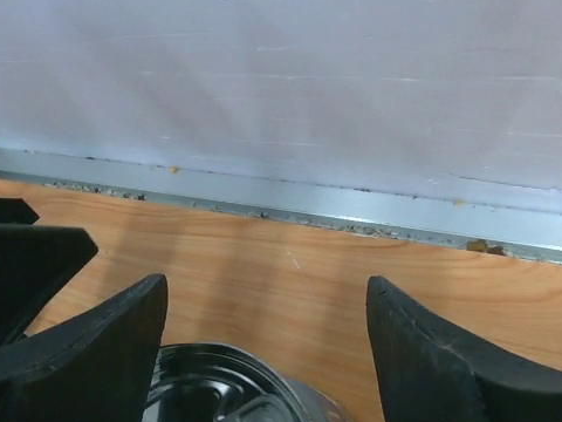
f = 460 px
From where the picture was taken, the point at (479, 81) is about 7.2in away.
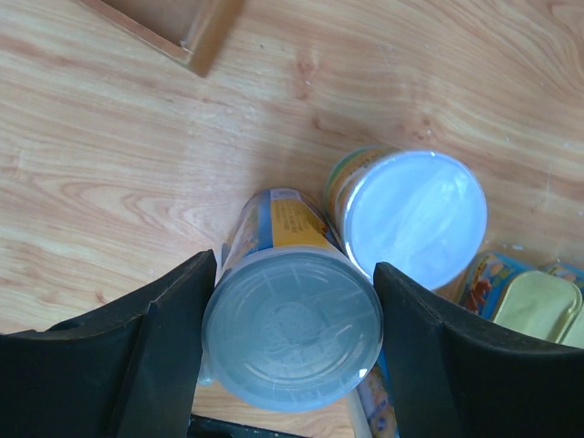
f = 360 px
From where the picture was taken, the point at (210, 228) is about 10.3in away.
